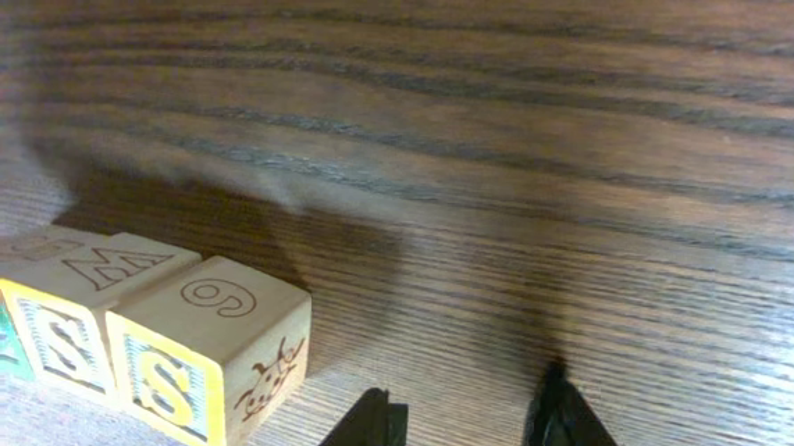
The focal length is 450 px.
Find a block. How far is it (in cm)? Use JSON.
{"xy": [209, 334], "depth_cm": 9.2}
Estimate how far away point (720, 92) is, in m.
0.069
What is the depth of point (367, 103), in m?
0.089
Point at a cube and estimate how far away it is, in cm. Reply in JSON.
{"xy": [47, 242], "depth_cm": 11.5}
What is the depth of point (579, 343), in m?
0.094
